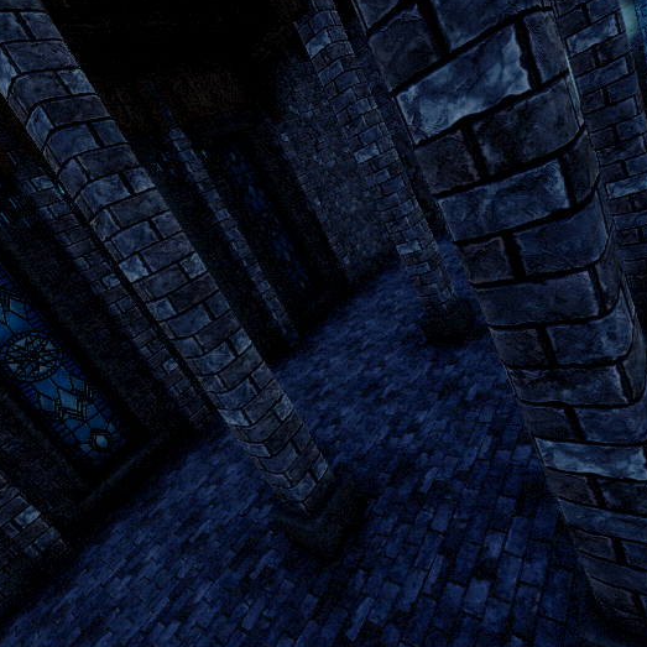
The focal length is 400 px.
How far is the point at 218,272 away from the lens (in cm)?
924

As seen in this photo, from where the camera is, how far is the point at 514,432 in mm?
4488

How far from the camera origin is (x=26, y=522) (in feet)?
21.5

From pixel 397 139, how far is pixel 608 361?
12.6 m

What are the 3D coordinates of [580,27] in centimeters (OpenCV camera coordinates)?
(262, -302, 370)

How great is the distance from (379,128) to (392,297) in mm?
5088

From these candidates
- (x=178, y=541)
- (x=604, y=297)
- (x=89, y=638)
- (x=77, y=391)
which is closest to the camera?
(x=604, y=297)

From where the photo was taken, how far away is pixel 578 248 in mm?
1287

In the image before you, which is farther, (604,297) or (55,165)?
(55,165)

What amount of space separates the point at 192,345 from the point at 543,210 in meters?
3.05

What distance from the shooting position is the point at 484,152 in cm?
128

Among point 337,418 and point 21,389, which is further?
point 21,389

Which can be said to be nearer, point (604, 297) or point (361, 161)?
point (604, 297)

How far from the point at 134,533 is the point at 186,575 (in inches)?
74.2

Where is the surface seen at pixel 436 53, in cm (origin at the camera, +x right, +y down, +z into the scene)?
(36, -87, 120)

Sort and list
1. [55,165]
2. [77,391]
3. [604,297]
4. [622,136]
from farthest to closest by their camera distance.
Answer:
[77,391]
[622,136]
[55,165]
[604,297]

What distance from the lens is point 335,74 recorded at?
5.51 metres

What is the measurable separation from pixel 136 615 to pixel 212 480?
201cm

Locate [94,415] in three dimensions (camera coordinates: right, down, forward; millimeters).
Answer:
(-4189, 1653, 7703)

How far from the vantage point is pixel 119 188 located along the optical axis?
3.21m

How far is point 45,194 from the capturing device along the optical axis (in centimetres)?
700

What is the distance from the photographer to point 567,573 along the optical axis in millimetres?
3071

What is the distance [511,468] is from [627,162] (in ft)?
11.7
